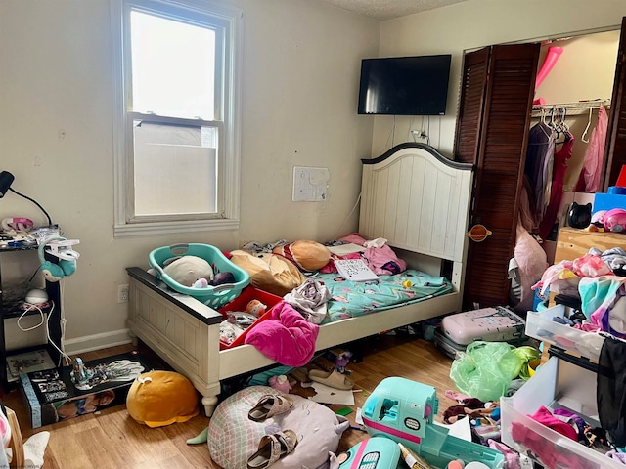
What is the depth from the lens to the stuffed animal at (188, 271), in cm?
274.0
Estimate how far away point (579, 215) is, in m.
2.079
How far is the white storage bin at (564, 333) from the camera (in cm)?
168.7
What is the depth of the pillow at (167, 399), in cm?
218.8
